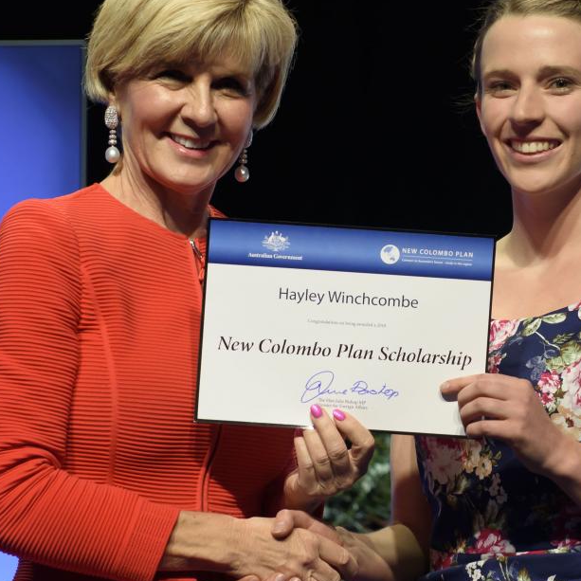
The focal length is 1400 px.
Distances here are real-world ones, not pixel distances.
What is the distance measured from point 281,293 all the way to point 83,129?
7.23 feet

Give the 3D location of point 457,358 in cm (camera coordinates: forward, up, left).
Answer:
(164, -8, -20)

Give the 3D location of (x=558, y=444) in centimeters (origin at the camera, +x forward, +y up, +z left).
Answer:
(157, -18, -30)

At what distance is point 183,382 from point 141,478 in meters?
0.12

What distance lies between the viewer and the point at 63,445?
162cm

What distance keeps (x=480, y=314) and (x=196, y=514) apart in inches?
16.0

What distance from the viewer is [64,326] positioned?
5.34 ft

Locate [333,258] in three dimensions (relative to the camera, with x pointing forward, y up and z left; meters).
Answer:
(1.65, 0.04, -0.05)

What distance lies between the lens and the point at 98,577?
5.29 feet

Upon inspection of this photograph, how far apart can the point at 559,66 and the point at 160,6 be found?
1.69 feet

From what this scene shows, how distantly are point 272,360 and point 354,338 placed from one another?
99 millimetres

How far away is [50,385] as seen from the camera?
1.61m

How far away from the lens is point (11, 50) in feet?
12.4

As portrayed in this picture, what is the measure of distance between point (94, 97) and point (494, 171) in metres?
2.40

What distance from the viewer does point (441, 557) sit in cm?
178

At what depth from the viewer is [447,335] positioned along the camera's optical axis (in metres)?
1.64

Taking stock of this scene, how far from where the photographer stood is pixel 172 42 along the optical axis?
67.6 inches

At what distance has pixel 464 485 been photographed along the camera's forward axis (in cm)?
175
